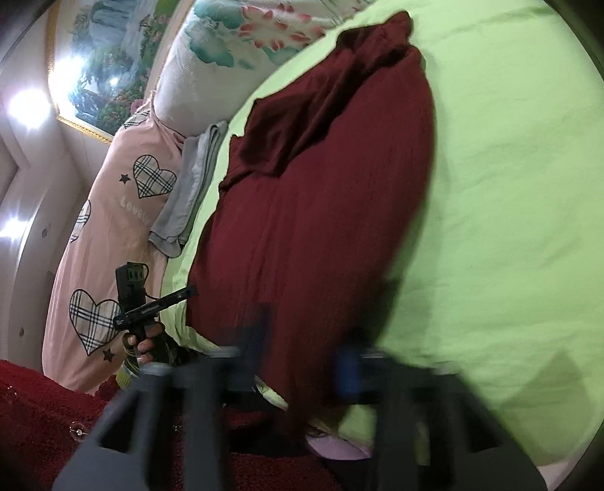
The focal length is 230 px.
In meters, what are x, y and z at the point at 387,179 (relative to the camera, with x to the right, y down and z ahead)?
(0.052, -0.041, 0.125)

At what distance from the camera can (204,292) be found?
32.4 cm

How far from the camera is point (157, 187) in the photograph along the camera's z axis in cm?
77.5

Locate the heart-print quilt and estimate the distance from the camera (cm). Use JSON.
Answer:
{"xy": [113, 234], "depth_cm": 59.0}

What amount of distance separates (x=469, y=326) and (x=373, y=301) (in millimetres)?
50

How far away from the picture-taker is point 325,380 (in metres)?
0.109

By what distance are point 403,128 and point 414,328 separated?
0.123 meters

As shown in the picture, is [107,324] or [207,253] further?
[107,324]

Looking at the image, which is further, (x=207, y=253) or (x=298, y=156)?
(x=207, y=253)

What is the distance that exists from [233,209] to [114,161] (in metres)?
0.699

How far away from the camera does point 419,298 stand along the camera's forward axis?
91 mm

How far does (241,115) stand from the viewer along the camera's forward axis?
0.632m

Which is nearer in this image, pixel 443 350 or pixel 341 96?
pixel 443 350

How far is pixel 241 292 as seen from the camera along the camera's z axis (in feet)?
0.789

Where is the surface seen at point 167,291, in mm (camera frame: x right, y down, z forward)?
(-405, 131, 624)

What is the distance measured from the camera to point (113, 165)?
2.046 ft

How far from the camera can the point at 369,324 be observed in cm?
10.7

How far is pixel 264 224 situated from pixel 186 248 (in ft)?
1.501
